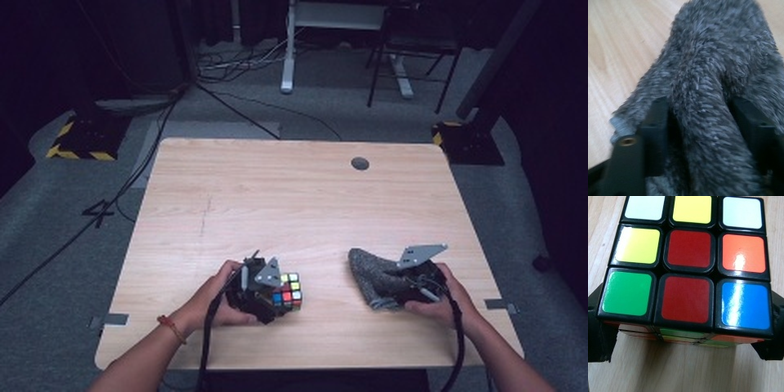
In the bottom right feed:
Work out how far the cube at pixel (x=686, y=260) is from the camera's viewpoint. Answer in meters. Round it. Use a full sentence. In this image, the depth of the cube at pixel (x=686, y=260) is roughly 0.07 meters.
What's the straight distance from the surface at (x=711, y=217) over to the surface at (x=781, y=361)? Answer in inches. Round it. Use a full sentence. Taking depth into account, the surface at (x=711, y=217) and the surface at (x=781, y=361) are 4 inches apart.
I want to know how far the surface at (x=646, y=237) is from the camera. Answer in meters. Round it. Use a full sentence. Relative to the camera, the surface at (x=646, y=237) sits at a depth of 0.07 meters.
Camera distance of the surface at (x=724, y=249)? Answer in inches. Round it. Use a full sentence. The surface at (x=724, y=249) is at a depth of 3 inches.
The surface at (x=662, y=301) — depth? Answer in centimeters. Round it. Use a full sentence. The estimated depth of the surface at (x=662, y=301) from the camera is 6 centimeters.
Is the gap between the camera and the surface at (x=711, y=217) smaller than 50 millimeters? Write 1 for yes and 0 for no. 0
